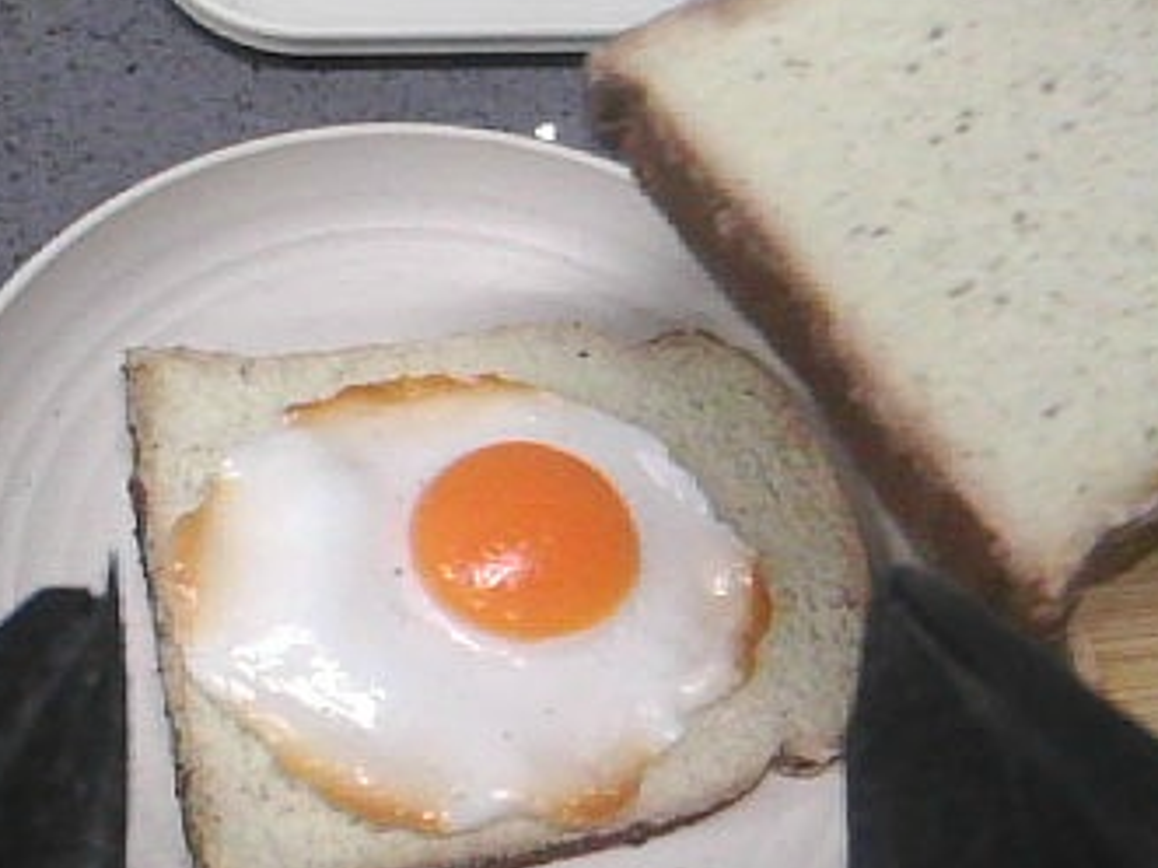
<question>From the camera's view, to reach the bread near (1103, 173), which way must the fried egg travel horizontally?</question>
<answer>right</answer>
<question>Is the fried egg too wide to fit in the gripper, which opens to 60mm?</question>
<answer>yes</answer>
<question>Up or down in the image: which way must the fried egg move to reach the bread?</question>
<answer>up</answer>
